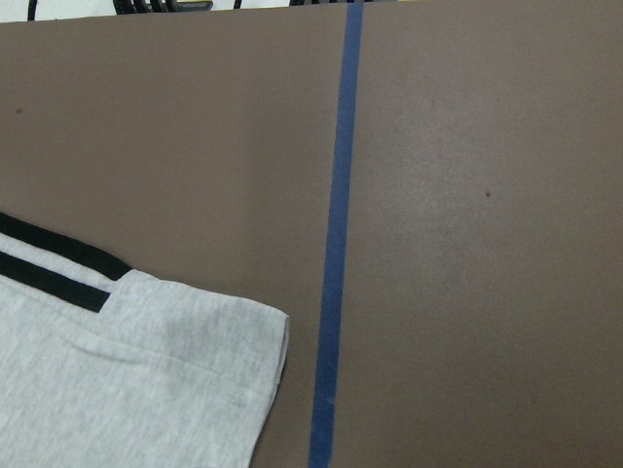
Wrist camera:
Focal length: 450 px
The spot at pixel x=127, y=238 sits 0.251 m from the camera.
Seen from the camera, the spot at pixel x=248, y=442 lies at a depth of 0.201 m.
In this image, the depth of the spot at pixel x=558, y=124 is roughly 0.243 m.
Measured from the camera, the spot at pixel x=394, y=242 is 0.230 m away.
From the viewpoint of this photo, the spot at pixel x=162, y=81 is 0.290 m away.
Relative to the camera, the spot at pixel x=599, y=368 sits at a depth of 0.196 m.
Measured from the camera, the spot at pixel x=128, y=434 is 0.211 m away.
